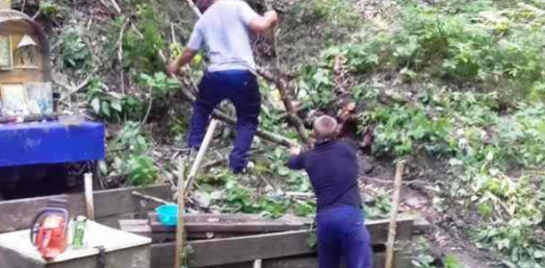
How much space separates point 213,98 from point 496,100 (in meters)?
3.96

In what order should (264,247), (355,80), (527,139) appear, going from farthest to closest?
(355,80)
(527,139)
(264,247)

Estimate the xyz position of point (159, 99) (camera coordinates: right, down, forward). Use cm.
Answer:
(-118, -36, 715)

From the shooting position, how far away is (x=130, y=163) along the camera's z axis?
5.93m

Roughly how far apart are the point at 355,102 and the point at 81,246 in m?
4.67

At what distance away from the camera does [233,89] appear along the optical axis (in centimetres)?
615

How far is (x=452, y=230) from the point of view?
685cm

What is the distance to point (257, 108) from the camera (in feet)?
20.8

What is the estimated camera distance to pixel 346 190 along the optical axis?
5112 mm

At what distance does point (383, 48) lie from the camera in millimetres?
9003

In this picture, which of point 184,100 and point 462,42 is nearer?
point 184,100

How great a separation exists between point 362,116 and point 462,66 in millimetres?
1546

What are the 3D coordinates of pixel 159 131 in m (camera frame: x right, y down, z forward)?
(-1.18, -0.02, 7.14)

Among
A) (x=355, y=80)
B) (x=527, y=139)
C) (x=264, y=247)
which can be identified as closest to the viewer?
(x=264, y=247)

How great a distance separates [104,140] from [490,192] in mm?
3875

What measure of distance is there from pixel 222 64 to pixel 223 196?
1.20m

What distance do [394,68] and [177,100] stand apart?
9.90 feet

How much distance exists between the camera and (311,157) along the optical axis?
17.1 ft

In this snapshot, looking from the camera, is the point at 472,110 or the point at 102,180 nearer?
the point at 102,180

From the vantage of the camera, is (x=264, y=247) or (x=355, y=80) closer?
(x=264, y=247)

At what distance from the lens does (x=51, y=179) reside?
5746 mm

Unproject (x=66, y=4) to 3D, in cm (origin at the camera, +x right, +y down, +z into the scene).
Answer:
(-233, -146, 772)

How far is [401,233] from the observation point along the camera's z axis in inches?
238
